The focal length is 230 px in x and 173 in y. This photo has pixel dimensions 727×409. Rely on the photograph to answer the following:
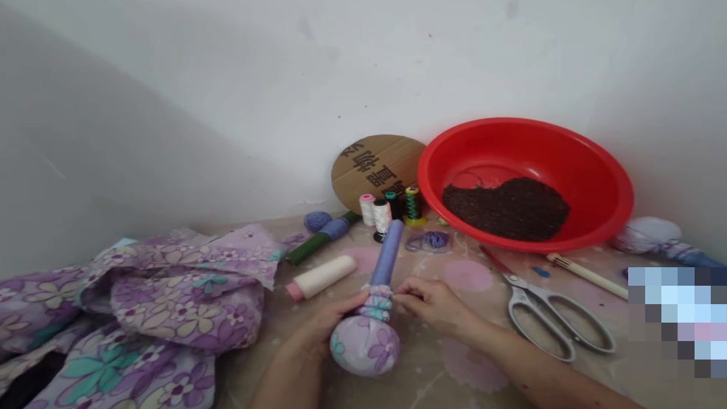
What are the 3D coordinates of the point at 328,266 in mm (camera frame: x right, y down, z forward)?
(-61, 147, 432)

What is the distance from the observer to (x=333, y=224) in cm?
57.2

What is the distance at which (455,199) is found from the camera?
1.788 feet

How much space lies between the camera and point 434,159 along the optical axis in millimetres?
475

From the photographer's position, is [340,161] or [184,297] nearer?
[184,297]

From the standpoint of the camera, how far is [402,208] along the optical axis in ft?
1.891

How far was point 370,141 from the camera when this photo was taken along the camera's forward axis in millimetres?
549

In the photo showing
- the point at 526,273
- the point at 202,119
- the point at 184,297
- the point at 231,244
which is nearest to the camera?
the point at 184,297

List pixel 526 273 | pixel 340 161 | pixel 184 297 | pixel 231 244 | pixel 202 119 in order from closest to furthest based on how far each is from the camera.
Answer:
pixel 184 297 < pixel 526 273 < pixel 231 244 < pixel 340 161 < pixel 202 119

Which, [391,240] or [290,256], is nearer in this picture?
[391,240]

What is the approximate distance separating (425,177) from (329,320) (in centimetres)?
34.6

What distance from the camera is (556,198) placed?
1.678 feet

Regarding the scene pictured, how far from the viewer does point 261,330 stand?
37.6 cm

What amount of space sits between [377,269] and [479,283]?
184 mm

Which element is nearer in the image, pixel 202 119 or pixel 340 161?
pixel 340 161

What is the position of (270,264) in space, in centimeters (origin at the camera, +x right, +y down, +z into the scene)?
(-17.0, 14.6, 44.9)

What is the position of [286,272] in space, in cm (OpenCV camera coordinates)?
(-15.0, 17.5, 48.1)

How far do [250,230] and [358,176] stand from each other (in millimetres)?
293

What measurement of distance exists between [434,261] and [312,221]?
1.020 ft

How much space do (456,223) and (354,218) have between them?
0.938ft

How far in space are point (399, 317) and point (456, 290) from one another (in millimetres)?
111

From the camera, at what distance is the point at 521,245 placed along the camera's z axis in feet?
1.296

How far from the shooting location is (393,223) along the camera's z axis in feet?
1.452
